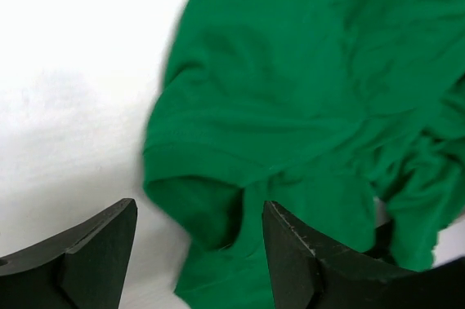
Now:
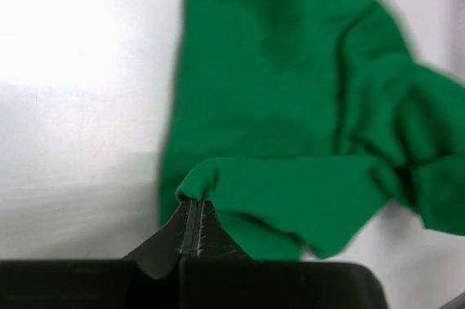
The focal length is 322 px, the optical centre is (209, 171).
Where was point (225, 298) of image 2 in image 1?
on the gripper
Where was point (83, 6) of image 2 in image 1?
out of view
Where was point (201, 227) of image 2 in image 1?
on the gripper
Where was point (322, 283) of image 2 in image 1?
on the gripper
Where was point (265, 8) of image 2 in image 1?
out of view
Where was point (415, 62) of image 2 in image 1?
out of view
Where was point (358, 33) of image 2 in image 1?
out of view
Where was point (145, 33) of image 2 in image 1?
out of view
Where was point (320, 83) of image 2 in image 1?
out of view
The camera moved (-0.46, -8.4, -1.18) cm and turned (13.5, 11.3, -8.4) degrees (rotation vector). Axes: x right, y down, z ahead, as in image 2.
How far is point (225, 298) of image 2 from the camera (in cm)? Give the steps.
Match in image 1: it moves with the camera, so can't triangulate
Estimated depth ~ 3.1 cm
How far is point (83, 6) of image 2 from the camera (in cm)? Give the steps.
Match in image 1: out of view, so can't triangulate
Estimated depth ~ 17.6 cm
